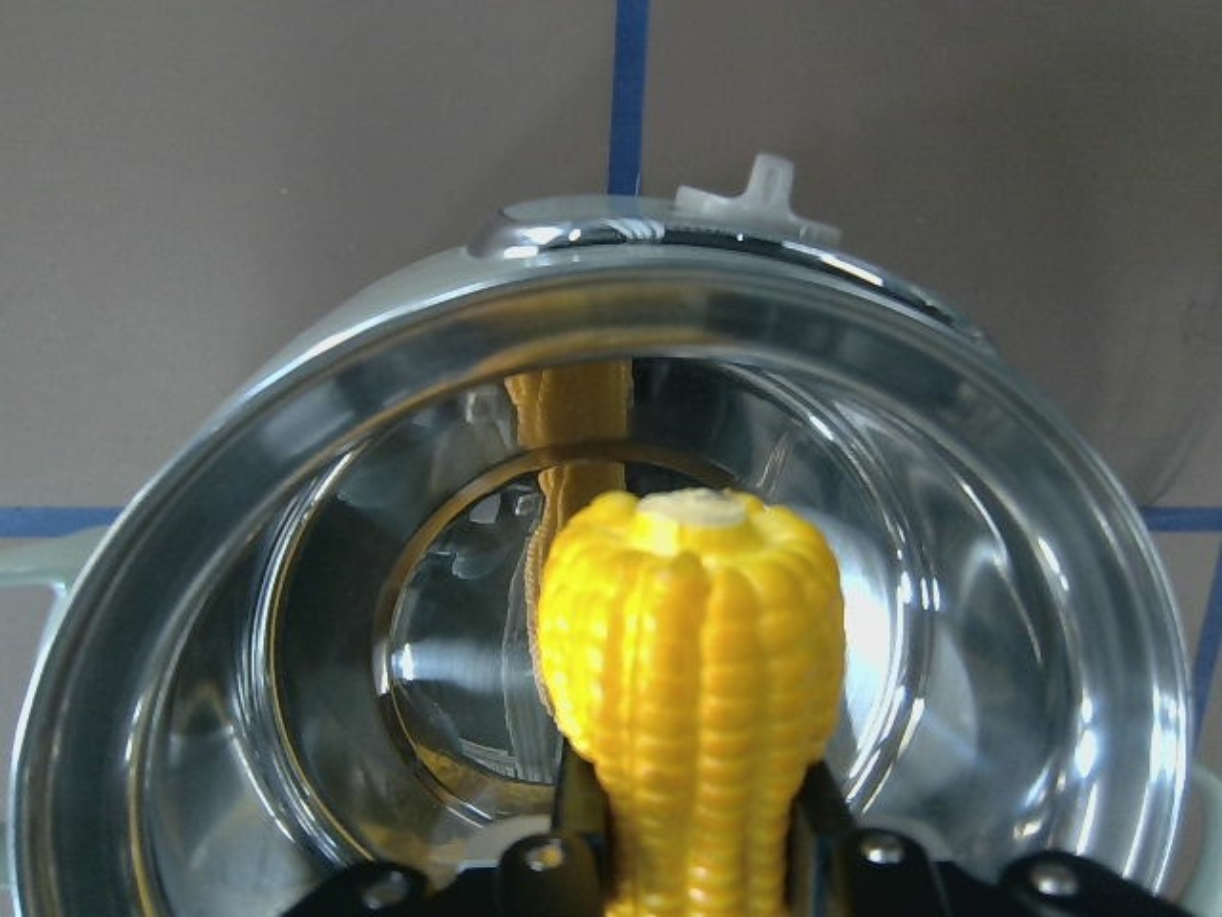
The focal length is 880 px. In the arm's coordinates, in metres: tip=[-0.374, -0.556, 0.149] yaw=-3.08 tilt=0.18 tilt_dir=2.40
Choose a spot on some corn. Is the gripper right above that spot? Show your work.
Corn: at (694, 606)
Spot straight below the gripper: (684, 778)
Error right in the picture ≈ -0.004 m
Error up in the picture ≈ 0.045 m
Picture right, in the arm's axes = (cos(yaw), sin(yaw)) = (cos(-3.08), sin(-3.08)) = (-0.998, -0.062)
Picture up, in the arm's axes = (-sin(yaw), cos(yaw)) = (0.062, -0.998)
Move = error right × picture right + error up × picture up = -0.004 × (-0.998, -0.062) + 0.045 × (0.062, -0.998) = (0.007, -0.045) m
Target = tip + move = (-0.374, -0.556) + (0.007, -0.045) = (-0.367, -0.601) m
Distance to move = √(0.007² + (-0.045)²) = 0.046 m
Lined up (within 0.02 m)? 0.046 ≥ 0.02, so no
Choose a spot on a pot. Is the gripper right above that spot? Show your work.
Pot: at (281, 692)
Spot straight below the gripper: (684, 778)
Error right in the picture ≈ -0.094 m
Error up in the picture ≈ -0.023 m, after correcting for the viewing angle (in raw pixels, the point is above the landing spot)
Picture right, in the arm's axes = (cos(yaw), sin(yaw)) = (cos(-3.08), sin(-3.08)) = (-0.998, -0.062)
Picture up, in the arm's axes = (-sin(yaw), cos(yaw)) = (0.062, -0.998)
Move = error right × picture right + error up × picture up = -0.094 × (-0.998, -0.062) + (-0.023) × (0.062, -0.998) = (0.092, 0.029) m
Target = tip + move = (-0.374, -0.556) + (0.092, 0.029) = (-0.282, -0.527) m
Distance to move = √(0.092² + 0.029²) = 0.096 m
Lined up (within 0.02 m)? 0.096 ≥ 0.02, so no
